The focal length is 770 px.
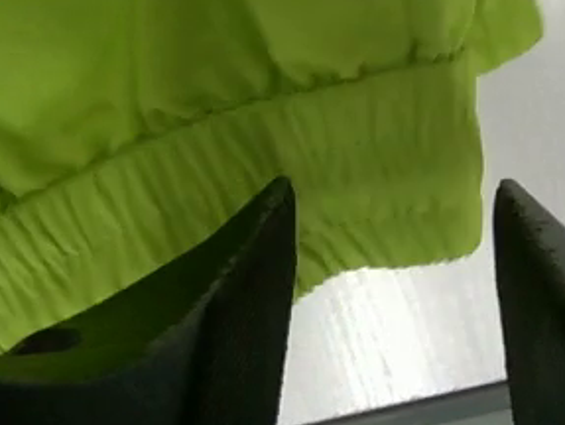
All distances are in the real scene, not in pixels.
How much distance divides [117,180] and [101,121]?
15 millimetres

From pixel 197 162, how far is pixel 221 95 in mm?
18

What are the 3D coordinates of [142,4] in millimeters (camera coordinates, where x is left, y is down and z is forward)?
(33, -49, 183)

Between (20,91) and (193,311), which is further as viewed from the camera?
(20,91)

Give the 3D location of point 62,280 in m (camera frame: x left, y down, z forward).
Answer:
(0.058, 0.017, 0.213)

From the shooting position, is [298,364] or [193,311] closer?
[193,311]

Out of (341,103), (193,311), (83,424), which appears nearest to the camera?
(83,424)

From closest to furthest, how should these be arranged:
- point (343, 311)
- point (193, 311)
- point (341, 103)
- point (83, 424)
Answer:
point (83, 424)
point (193, 311)
point (341, 103)
point (343, 311)

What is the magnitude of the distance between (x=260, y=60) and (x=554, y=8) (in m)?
0.086

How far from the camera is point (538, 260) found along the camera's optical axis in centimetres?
11.0

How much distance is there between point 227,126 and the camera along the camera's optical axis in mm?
191

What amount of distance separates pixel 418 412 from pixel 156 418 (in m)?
0.232

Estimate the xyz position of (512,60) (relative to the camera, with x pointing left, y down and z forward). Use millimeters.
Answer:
(-63, -43, 205)

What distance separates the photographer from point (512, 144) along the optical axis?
22.8 cm

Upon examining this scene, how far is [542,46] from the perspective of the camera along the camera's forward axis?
0.210 m

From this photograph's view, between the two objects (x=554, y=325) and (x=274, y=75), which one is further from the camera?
(x=274, y=75)

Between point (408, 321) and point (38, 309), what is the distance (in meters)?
0.119

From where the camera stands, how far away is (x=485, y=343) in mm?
271

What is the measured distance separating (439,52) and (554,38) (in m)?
0.053

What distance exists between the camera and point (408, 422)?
295 millimetres

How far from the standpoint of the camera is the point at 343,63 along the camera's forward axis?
17.9 centimetres

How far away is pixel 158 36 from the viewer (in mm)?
185

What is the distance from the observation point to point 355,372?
278 millimetres
